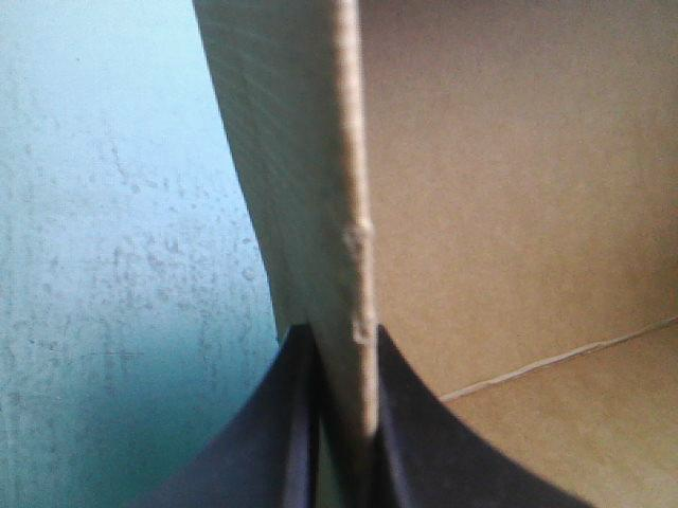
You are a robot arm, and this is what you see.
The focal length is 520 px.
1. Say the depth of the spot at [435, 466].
Maybe 6.6 centimeters.
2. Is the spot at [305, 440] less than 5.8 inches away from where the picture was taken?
Yes.
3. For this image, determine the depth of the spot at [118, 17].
It's 39.0 centimeters away.
